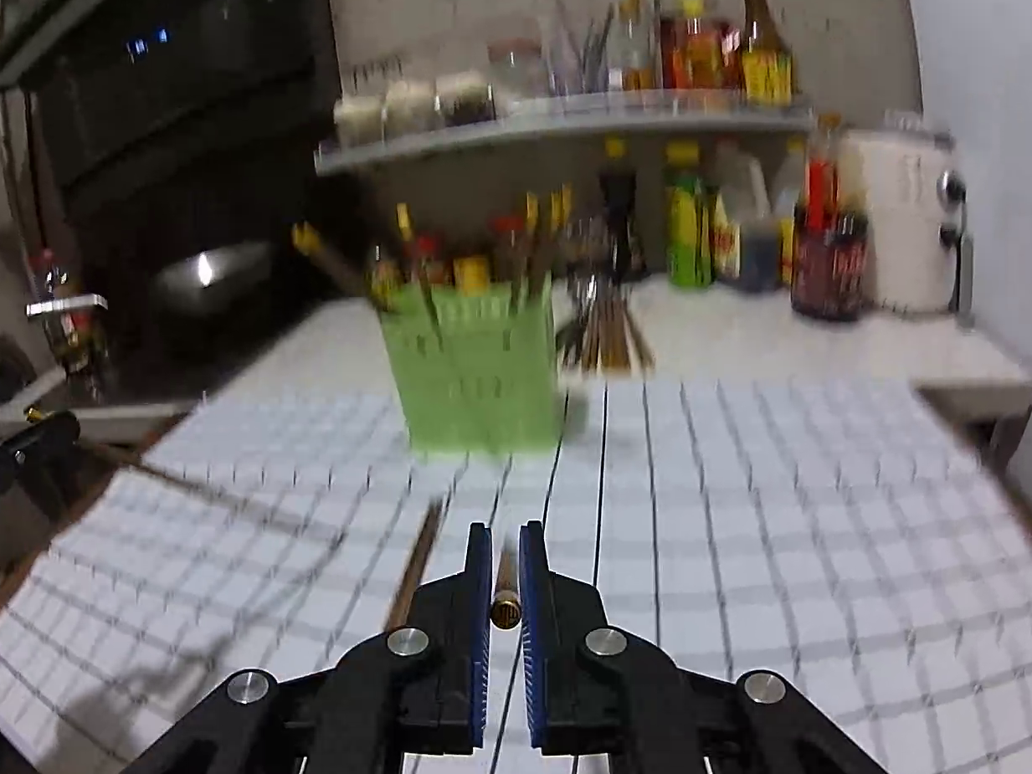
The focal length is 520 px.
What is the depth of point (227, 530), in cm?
40.3
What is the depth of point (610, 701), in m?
0.068
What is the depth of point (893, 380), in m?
0.469
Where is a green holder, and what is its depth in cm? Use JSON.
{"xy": [480, 387], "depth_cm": 43.1}
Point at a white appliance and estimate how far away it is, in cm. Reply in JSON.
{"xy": [894, 171], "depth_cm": 51.5}
